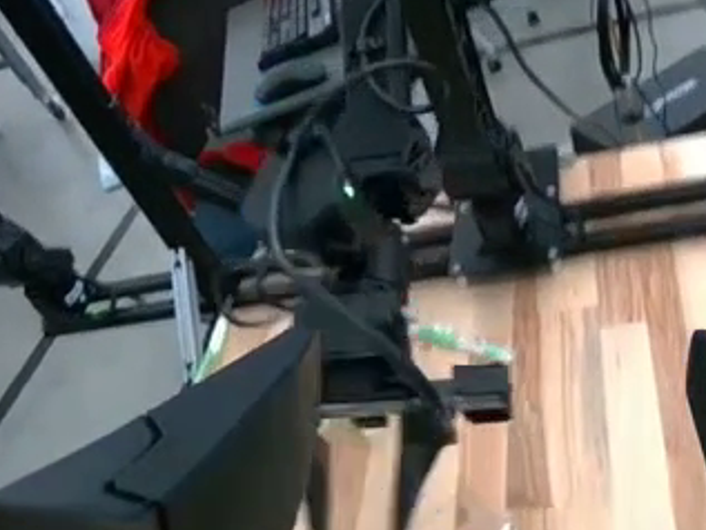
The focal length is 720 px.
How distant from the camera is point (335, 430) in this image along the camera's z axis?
2.354 feet

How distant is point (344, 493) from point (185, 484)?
0.624 meters

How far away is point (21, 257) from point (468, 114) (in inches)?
23.19

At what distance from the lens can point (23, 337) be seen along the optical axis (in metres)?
2.644

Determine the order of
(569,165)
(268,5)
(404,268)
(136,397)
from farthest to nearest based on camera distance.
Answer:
1. (136,397)
2. (268,5)
3. (569,165)
4. (404,268)

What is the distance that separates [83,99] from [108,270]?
2130mm

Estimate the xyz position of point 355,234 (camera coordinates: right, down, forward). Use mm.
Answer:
(2, -18, 438)

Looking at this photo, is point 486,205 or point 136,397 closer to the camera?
point 486,205

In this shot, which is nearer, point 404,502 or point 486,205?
point 404,502

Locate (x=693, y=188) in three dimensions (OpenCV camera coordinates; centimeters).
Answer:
(36.9, -8.3, 74.1)

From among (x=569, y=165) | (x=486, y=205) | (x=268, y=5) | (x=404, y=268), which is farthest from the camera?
(x=268, y=5)

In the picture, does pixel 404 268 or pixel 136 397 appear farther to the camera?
pixel 136 397

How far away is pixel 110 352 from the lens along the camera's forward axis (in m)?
2.390

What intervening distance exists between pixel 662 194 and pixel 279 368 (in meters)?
0.754

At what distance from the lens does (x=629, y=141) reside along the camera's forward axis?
5.852 feet

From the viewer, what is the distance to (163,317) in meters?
0.963

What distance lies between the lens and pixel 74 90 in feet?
2.410

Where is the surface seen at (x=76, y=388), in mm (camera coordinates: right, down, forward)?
(-828, 372, 2317)

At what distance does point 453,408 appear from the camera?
0.422m

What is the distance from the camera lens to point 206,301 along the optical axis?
912 millimetres

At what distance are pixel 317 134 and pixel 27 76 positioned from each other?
4027 mm

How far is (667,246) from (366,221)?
1.391 feet

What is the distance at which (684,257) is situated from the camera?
2.308 feet
